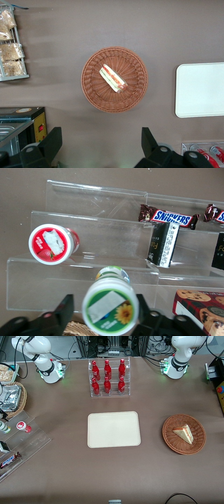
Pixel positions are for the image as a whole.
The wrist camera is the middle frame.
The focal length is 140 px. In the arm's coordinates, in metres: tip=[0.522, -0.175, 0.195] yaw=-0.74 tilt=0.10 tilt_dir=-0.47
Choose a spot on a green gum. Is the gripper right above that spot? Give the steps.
Green gum: at (110, 306)
Going straight down, the gripper lands at: (105, 298)
Error right in the picture ≈ 0.004 m
Error up in the picture ≈ 0.005 m, ignoring height (the point only appears below the landing spot because of the viewpoint)
Picture right, in the arm's axes = (cos(yaw), sin(yaw)) = (cos(-0.74), sin(-0.74)) = (0.738, -0.674)
Picture up, in the arm's axes = (-sin(yaw), cos(yaw)) = (0.674, 0.738)
Move = error right * picture right + error up * picture up = 0.004 * (0.738, -0.674) + 0.005 * (0.674, 0.738) = (0.006, 0.001) m
New position = tip + move = (0.522, -0.175) + (0.006, 0.001) = (0.528, -0.174) m
Distance to move = sqrt(0.006^2 + 0.001^2) = 0.006 m
Lined up (within 0.02 m)? 0.006 < 0.02, so yes
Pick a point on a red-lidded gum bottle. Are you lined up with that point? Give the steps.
Red-lidded gum bottle: at (51, 244)
Going straight down, the gripper lands at: (105, 298)
Error right in the picture ≈ -0.067 m
Error up in the picture ≈ 0.063 m
Picture right, in the arm's axes = (cos(yaw), sin(yaw)) = (cos(-0.74), sin(-0.74)) = (0.738, -0.674)
Picture up, in the arm's axes = (-sin(yaw), cos(yaw)) = (0.674, 0.738)
Move = error right * picture right + error up * picture up = -0.067 * (0.738, -0.674) + 0.063 * (0.674, 0.738) = (-0.007, 0.092) m
New position = tip + move = (0.522, -0.175) + (-0.007, 0.092) = (0.515, -0.083) m
Distance to move = sqrt((-0.007)^2 + 0.092^2) = 0.092 m
Lined up (within 0.02 m)? 0.092 >= 0.02, so no
